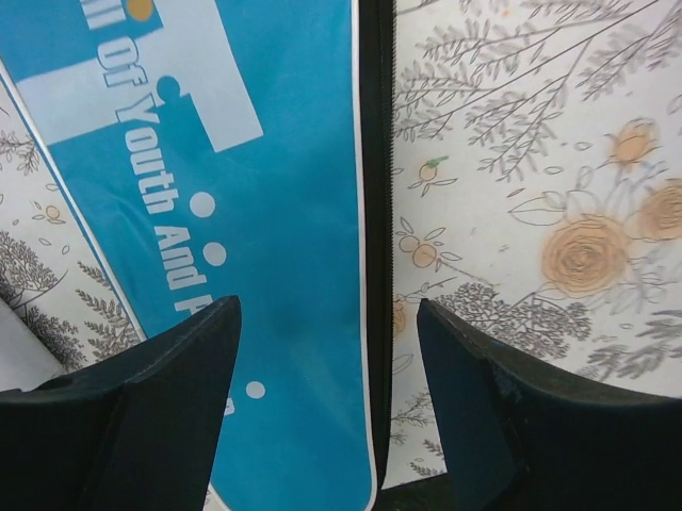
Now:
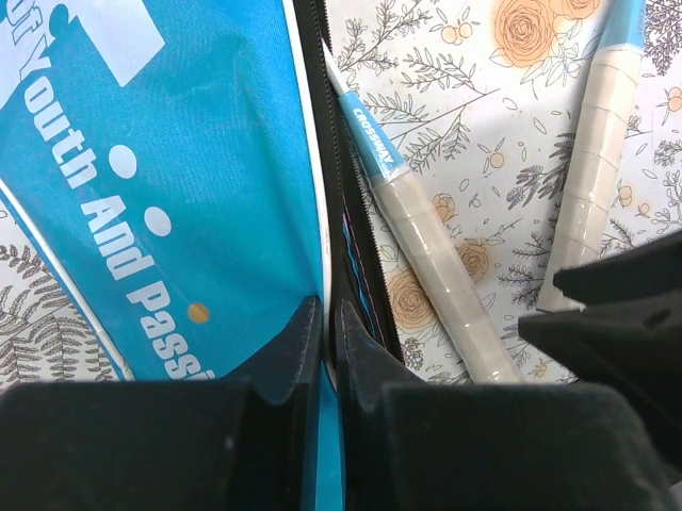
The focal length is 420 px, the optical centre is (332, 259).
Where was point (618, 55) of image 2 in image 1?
out of view
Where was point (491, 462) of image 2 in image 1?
on the gripper
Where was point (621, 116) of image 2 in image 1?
out of view
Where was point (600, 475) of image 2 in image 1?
on the gripper
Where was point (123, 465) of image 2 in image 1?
on the gripper
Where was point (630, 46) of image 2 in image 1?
out of view
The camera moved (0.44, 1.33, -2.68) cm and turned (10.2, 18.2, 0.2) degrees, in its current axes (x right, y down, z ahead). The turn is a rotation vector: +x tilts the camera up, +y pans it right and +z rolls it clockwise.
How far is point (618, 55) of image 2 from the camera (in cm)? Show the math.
Match in image 1: out of view, so can't triangulate
Estimated depth ≈ 23.4 cm
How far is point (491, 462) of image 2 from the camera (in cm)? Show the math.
Match in image 1: it moves with the camera, so can't triangulate
Estimated depth ≈ 3.0 cm
